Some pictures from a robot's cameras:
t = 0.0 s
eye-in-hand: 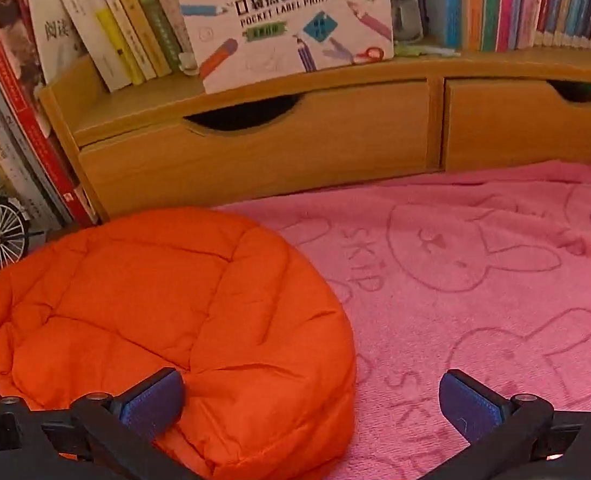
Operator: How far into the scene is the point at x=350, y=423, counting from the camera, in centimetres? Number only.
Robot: 15.1
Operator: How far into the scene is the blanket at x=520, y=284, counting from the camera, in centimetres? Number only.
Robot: 19.9
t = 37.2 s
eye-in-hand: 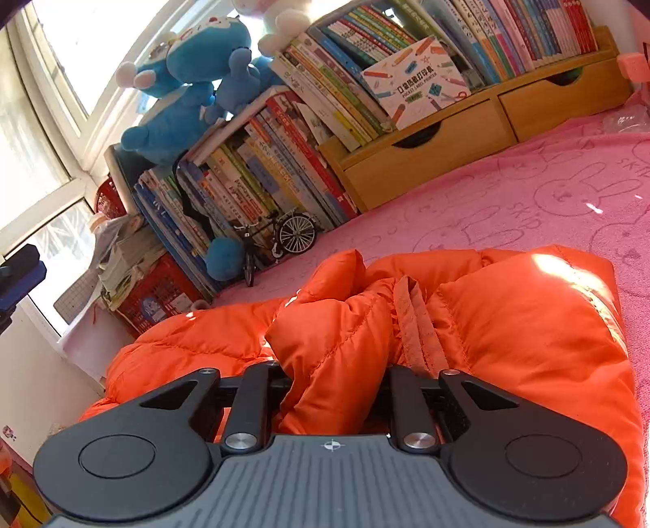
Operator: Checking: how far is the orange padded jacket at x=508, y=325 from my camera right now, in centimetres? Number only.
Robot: 10.0
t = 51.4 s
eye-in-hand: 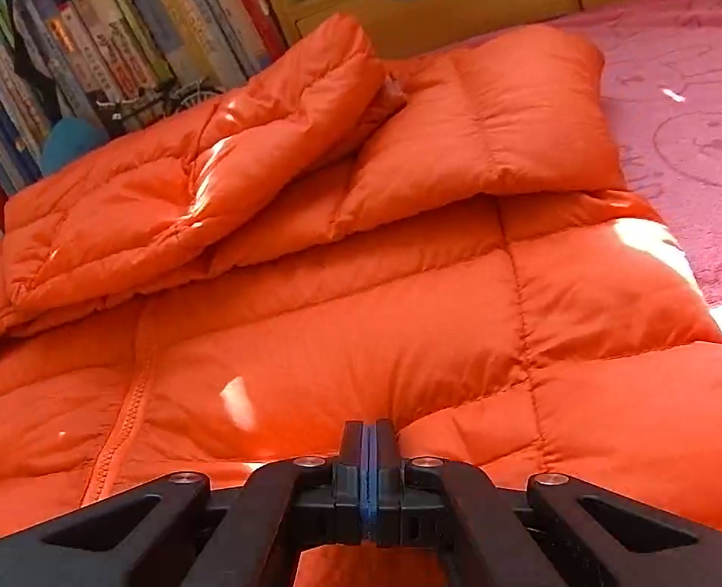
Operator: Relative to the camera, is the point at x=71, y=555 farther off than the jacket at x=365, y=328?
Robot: nope
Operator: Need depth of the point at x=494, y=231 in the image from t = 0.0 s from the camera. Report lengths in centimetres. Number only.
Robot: 22.8
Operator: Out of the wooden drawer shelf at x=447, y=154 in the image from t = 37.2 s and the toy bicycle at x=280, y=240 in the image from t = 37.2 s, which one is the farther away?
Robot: toy bicycle
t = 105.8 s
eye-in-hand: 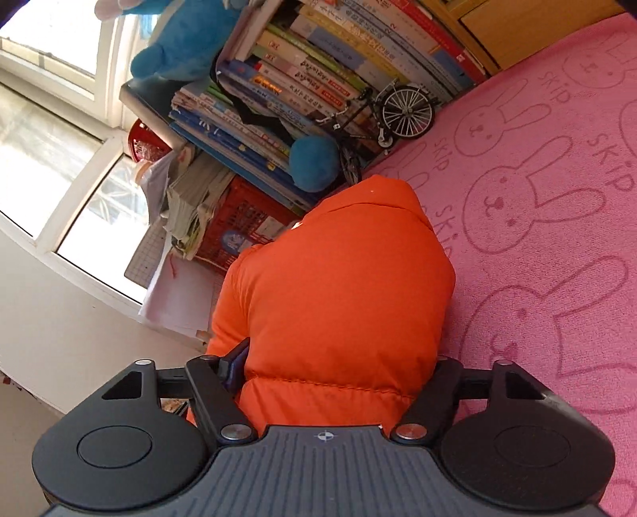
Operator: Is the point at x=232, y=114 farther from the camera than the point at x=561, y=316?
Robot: yep
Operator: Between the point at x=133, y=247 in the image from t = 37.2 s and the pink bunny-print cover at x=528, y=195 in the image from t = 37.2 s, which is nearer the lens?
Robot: pink bunny-print cover at x=528, y=195 in the image from t = 37.2 s
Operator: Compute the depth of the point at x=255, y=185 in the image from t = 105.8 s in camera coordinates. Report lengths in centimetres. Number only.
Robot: 44.3
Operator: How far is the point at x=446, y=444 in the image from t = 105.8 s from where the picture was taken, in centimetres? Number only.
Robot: 5.0
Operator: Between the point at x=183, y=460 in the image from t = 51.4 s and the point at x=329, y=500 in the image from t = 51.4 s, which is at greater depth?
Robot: point at x=183, y=460 in the image from t = 51.4 s
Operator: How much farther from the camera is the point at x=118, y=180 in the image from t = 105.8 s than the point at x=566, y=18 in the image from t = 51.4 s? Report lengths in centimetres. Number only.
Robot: 26.1
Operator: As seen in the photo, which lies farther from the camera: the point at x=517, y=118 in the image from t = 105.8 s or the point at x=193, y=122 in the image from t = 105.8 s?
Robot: point at x=193, y=122 in the image from t = 105.8 s
